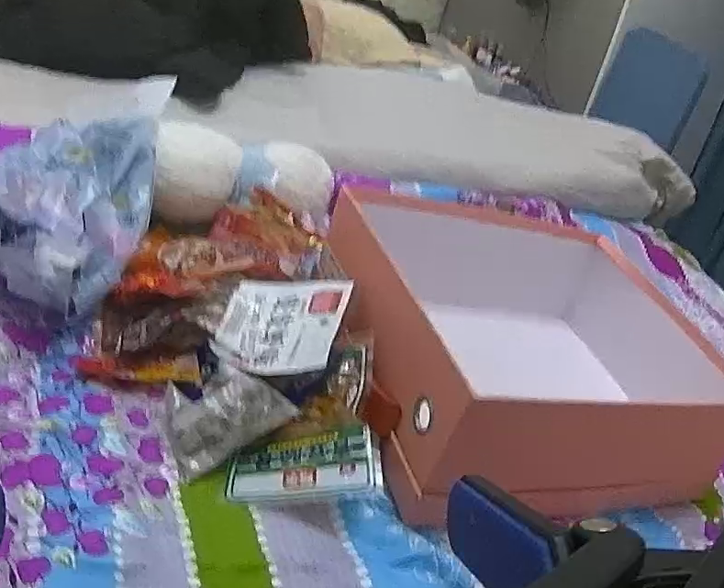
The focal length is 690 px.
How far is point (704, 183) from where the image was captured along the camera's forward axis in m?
2.590

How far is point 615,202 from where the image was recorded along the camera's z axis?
1233 mm

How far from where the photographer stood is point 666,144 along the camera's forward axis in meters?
1.946

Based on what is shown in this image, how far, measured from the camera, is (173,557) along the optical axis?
0.373 m

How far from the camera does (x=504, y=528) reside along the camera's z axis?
119mm

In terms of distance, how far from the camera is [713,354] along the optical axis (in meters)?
0.607

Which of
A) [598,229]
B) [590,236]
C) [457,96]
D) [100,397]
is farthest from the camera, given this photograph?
[457,96]

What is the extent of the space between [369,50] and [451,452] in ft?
3.872

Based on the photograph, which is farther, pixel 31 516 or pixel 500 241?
pixel 500 241

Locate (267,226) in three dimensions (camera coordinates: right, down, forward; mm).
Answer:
(-92, -67, 671)

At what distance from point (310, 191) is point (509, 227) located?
0.711 ft

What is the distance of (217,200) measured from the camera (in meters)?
0.672

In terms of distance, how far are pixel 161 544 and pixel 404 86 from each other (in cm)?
102.0

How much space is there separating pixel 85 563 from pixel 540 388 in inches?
18.76

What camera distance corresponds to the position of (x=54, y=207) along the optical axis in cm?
57.6

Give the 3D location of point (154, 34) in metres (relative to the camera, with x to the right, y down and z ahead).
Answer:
(-0.294, -0.389, 0.933)

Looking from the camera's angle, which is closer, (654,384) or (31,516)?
(31,516)

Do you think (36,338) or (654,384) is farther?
(654,384)

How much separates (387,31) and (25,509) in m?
1.359

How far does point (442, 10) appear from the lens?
229.7cm

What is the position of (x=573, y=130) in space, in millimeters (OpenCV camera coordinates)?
(431, -323, 1308)

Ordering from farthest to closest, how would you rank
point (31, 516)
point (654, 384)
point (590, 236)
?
point (590, 236) > point (654, 384) > point (31, 516)

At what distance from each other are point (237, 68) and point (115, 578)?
3.023ft
